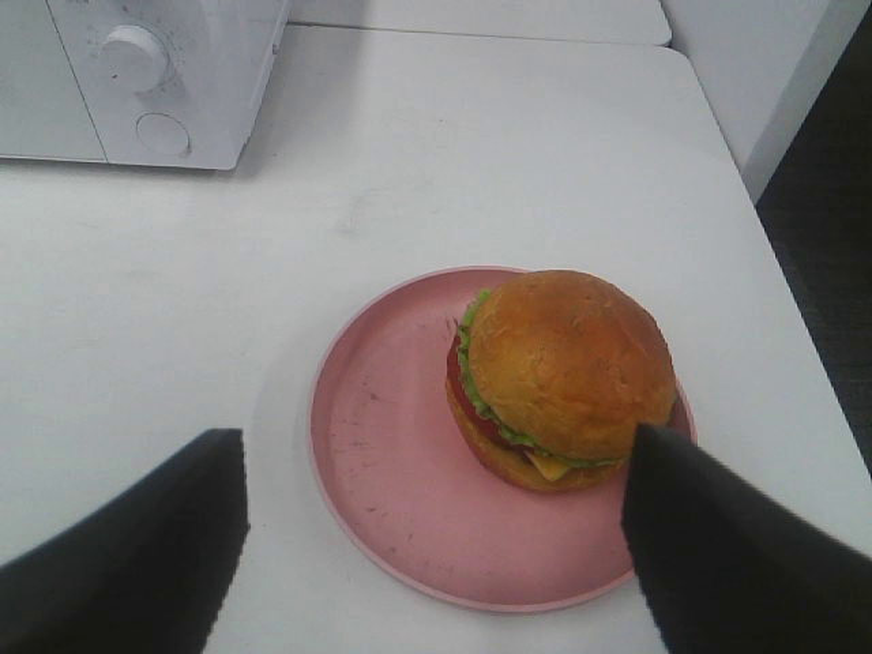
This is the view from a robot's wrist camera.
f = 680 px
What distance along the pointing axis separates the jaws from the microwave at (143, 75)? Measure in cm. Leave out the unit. 35
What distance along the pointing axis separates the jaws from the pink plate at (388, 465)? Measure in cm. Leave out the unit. 22
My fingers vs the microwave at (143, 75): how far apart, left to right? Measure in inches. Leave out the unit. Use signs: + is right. -7
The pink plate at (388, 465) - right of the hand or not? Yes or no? No.
